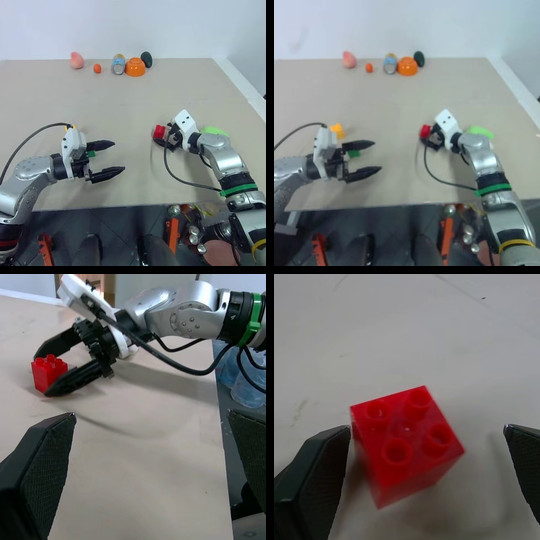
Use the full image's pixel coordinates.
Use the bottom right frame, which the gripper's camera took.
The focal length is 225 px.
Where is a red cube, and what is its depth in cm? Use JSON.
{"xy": [407, 443], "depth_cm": 7.6}
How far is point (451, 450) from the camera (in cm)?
8.2
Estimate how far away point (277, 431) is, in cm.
10.4
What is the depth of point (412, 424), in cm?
8.4
